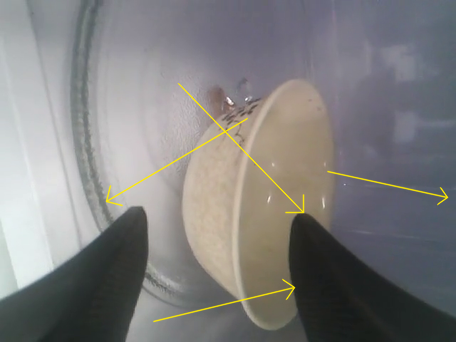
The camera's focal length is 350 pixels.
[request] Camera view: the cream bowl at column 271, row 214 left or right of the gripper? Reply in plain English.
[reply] My answer: right.
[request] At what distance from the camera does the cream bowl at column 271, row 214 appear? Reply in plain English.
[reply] I'd say 21.8 cm.
